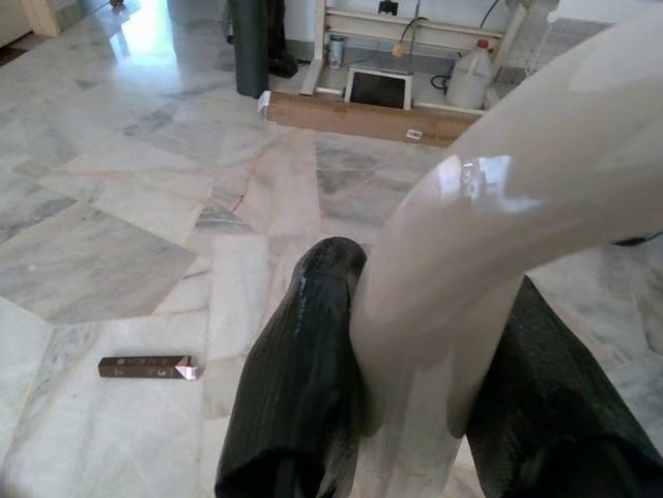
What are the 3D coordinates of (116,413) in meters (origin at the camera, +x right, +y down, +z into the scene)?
(-0.403, 0.306, 0.764)

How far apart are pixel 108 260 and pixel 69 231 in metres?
0.15

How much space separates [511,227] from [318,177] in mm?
1262

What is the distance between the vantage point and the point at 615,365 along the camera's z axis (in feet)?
3.08

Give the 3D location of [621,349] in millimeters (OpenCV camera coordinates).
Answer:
(663, 237, 973)

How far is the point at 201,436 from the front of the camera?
0.75 m

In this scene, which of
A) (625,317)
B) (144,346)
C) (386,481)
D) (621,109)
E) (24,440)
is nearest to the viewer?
(621,109)

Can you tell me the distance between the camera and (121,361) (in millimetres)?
818

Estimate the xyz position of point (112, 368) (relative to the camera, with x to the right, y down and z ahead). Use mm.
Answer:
(-433, 236, 806)

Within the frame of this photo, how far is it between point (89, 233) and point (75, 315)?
25.1 centimetres

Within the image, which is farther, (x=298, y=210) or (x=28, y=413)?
(x=298, y=210)

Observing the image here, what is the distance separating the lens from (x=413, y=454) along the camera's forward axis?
7.6cm

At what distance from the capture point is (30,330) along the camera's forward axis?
0.86 meters

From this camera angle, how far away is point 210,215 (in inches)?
45.26

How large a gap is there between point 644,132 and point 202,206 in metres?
1.19

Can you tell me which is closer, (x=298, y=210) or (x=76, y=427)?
(x=76, y=427)

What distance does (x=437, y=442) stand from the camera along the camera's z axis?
7.5 cm

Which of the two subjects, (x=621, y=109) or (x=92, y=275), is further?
(x=92, y=275)

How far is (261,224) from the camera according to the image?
3.754 ft

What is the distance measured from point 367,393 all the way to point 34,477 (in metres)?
0.87

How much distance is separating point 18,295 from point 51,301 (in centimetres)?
7.6

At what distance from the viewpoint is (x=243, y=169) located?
1311mm

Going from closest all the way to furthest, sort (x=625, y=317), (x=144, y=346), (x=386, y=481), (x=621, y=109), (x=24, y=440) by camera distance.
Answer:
(x=621, y=109)
(x=386, y=481)
(x=24, y=440)
(x=144, y=346)
(x=625, y=317)
